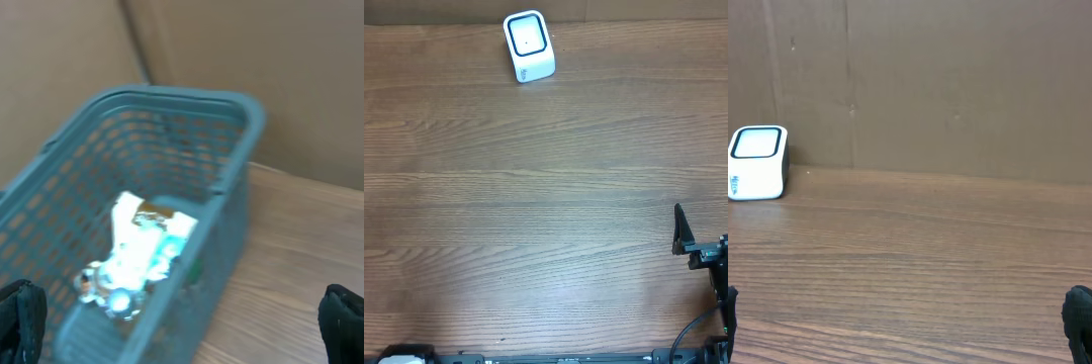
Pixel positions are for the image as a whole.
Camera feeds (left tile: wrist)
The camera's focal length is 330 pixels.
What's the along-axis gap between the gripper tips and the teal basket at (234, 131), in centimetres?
about 38.6 centimetres
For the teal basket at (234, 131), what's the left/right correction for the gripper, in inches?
right: 3.1 inches
